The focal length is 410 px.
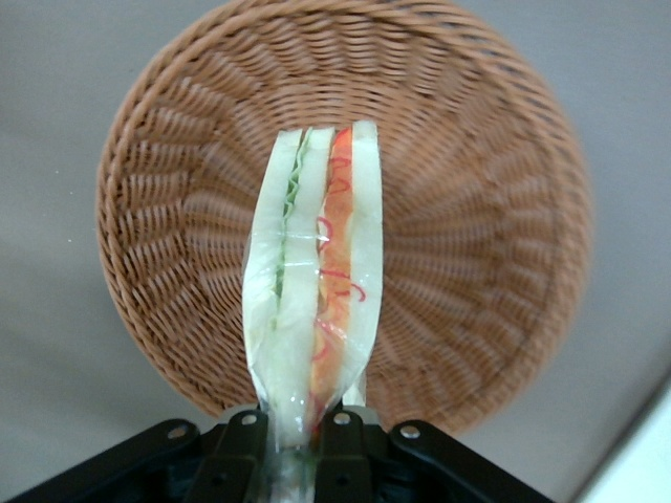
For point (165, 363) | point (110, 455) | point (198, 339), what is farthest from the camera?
point (198, 339)

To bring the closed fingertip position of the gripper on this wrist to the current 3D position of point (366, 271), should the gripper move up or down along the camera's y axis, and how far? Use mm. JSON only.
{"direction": "up", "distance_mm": 47}

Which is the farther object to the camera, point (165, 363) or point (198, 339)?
point (198, 339)

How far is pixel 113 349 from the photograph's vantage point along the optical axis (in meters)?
0.34

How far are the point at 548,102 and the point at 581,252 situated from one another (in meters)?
0.08

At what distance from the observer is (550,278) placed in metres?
0.23

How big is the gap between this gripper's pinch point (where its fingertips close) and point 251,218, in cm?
14.7

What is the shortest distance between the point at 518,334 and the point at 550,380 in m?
0.09

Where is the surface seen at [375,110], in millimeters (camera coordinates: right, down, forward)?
(23, -91, 251)

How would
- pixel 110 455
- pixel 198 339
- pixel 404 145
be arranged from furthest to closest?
pixel 198 339, pixel 404 145, pixel 110 455

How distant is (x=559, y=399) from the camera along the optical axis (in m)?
0.32

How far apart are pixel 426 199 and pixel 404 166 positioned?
2.6 cm

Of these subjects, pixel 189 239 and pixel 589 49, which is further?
pixel 189 239

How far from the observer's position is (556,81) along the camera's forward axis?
0.25m

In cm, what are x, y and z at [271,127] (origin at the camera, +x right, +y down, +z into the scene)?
(-4.3, -8.4, 26.1)

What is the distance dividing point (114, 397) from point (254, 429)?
31.0 centimetres

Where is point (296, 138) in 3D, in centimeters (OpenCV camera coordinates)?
(-1.9, -5.2, 17.9)

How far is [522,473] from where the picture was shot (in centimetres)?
34.0

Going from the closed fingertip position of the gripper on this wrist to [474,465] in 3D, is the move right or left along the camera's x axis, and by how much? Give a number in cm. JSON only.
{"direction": "right", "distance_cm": 4.4}

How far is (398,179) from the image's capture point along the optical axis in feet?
0.86

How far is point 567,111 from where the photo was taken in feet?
0.83

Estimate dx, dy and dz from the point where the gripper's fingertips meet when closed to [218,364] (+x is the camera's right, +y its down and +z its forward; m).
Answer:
(-0.076, 0.026, 0.134)

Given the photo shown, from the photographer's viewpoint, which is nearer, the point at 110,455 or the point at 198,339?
the point at 110,455

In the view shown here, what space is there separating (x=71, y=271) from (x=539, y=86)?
349 mm

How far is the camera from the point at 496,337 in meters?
0.27

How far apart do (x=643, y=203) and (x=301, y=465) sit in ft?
0.90

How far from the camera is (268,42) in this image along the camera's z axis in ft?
0.72
